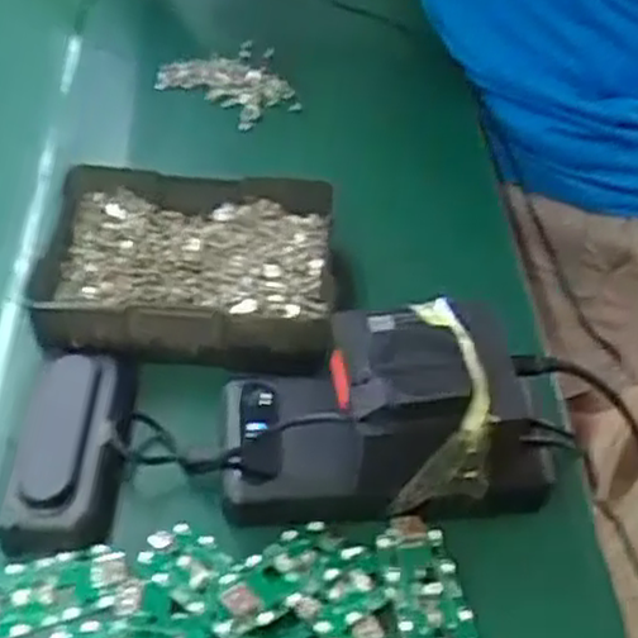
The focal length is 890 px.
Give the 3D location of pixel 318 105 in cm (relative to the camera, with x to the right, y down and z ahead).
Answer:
(0.0, -16.2, 67.4)

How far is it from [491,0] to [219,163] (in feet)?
0.790

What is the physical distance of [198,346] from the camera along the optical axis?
0.475 m

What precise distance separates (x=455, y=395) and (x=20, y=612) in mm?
209

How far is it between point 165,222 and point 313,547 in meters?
0.221

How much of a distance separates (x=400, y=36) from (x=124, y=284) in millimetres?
314

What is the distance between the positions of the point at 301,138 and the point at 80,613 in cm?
39.9

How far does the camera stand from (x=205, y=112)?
639 mm

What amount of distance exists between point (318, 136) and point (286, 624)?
40.5 cm

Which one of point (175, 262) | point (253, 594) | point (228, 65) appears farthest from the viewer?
point (228, 65)

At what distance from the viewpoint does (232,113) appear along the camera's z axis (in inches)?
25.29

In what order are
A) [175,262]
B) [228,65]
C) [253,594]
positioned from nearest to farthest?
[253,594], [175,262], [228,65]

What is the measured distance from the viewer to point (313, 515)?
1.376 feet

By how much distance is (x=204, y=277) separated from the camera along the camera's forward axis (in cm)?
51.2

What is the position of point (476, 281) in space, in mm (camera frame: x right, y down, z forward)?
(129, -31, 730)

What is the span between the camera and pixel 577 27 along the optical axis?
68.9cm

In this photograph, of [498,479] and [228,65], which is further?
[228,65]

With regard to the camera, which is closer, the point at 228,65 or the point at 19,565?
the point at 19,565

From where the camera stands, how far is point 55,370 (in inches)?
17.68

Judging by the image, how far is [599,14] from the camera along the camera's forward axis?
27.21 inches

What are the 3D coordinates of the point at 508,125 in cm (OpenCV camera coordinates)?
(14.7, -15.0, 68.8)

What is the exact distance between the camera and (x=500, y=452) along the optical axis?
42.0cm
